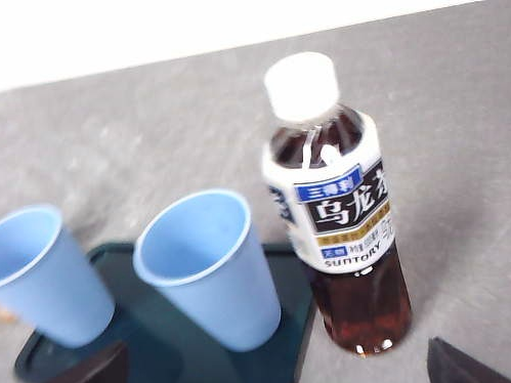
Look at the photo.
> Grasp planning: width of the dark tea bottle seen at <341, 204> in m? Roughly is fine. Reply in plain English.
Best guess: 0.06 m.
